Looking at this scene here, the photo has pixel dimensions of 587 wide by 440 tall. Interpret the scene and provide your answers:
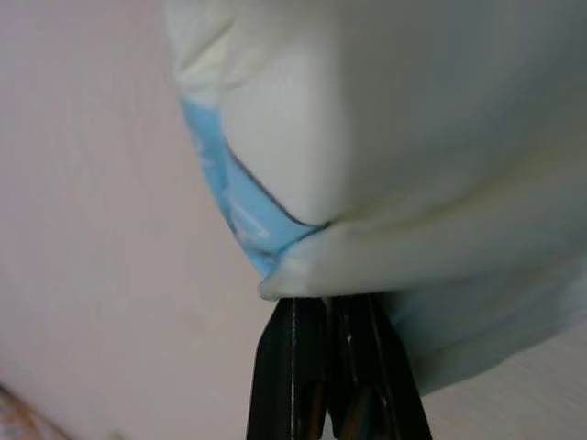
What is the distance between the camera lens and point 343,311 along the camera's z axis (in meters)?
0.07
